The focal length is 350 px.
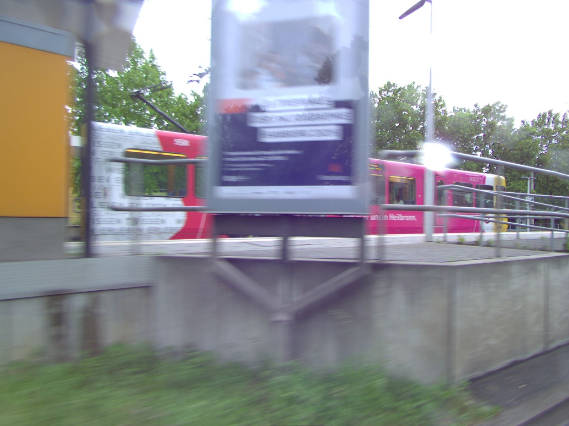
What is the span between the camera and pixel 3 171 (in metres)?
2.91

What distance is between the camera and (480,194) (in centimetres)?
586

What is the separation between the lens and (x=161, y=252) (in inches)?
131

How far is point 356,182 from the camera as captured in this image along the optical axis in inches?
105

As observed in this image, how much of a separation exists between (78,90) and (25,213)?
1.11m

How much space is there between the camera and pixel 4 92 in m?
2.92

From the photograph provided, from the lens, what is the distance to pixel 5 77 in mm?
2942

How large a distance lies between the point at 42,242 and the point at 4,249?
0.25 meters

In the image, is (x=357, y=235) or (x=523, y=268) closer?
(x=357, y=235)

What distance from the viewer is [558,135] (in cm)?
3905

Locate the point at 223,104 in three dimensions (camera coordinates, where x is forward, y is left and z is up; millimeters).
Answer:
(2938, 503, 864)

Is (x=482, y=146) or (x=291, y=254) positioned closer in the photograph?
(x=291, y=254)

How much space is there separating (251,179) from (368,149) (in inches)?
37.6

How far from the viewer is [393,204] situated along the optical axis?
289 centimetres

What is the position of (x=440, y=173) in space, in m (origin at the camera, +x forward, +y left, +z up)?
(14.54, -6.63, 1.60)

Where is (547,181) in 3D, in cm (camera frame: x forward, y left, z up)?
(3986, -3099, 356)

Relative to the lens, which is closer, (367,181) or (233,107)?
(367,181)

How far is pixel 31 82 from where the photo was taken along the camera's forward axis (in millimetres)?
3007

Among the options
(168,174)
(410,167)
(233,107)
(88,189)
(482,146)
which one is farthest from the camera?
(482,146)

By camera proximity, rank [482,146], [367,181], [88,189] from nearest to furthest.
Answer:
[367,181] < [88,189] < [482,146]

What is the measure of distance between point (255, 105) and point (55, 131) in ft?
5.70

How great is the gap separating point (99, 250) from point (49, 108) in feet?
4.12

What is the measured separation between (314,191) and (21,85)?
2.55m
